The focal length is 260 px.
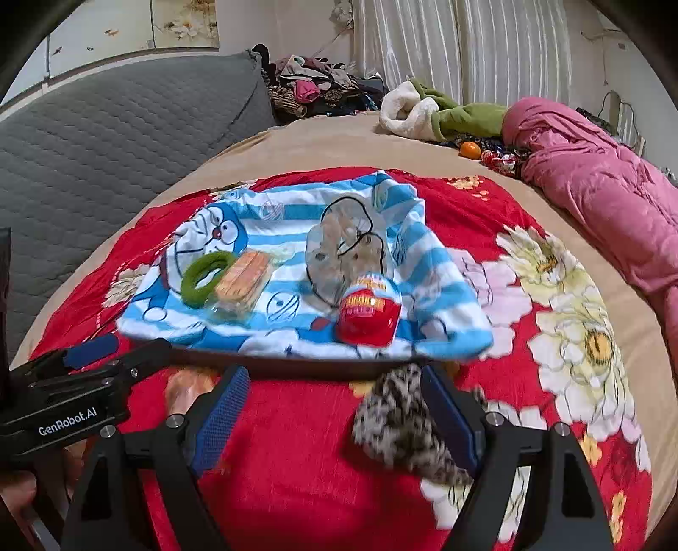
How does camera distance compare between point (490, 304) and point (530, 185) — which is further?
point (530, 185)

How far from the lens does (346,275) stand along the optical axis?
23.4 cm

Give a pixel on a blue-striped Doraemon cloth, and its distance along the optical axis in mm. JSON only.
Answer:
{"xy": [271, 212], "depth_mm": 339}

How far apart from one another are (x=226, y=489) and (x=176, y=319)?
181mm

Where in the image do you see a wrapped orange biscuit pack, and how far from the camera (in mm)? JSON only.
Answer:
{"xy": [243, 281], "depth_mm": 246}

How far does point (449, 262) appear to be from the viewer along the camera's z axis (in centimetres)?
19.9

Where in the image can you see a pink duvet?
(602, 191)

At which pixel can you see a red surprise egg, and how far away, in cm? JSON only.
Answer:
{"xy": [368, 310], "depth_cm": 18.8}

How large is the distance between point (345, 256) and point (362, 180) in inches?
5.70

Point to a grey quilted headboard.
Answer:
(106, 140)

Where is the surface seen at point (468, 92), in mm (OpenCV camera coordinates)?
(1180, -1830, 1565)

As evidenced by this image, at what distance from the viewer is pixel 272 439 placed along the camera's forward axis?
0.159 m

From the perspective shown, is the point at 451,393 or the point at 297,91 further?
the point at 297,91

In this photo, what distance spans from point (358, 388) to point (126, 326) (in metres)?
0.225

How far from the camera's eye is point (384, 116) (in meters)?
0.797

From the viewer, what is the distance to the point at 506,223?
29.5 cm

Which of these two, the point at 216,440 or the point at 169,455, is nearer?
the point at 169,455

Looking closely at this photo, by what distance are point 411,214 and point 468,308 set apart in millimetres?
137

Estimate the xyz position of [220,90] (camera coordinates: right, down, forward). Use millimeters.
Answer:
(-563, -997, 869)

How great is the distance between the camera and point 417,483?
0.414ft

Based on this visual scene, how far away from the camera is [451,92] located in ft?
5.274

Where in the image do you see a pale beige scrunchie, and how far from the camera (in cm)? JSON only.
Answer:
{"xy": [344, 249], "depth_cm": 24.3}

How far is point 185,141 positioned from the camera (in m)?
0.757
